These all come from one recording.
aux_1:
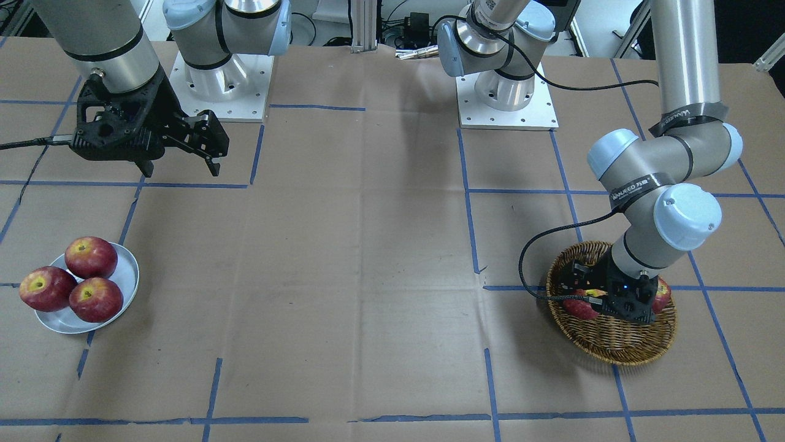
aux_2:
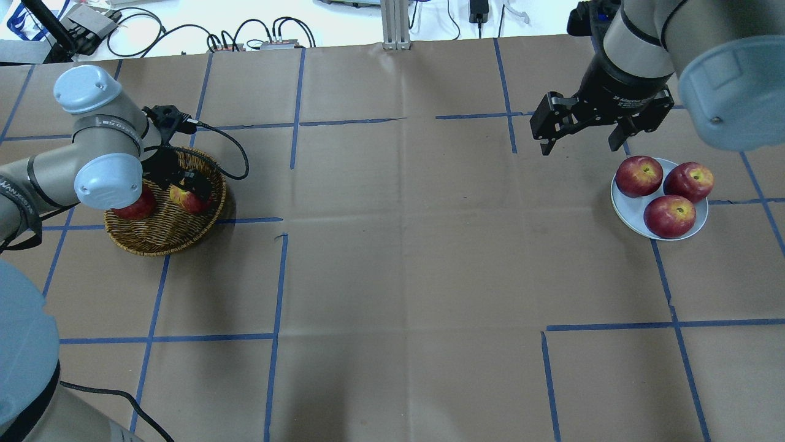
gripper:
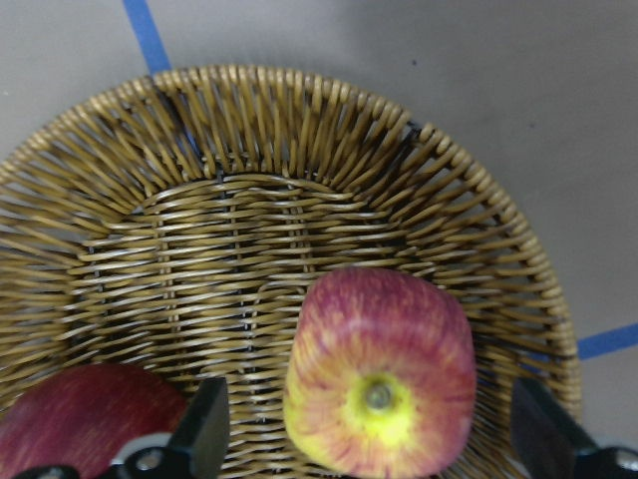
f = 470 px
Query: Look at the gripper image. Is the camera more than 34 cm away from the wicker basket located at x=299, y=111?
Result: nope
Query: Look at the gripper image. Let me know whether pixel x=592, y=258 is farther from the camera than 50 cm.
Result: nope
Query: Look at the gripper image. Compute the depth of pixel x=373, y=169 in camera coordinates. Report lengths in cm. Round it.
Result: 17 cm
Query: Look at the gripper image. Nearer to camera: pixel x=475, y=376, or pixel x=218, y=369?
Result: pixel x=475, y=376
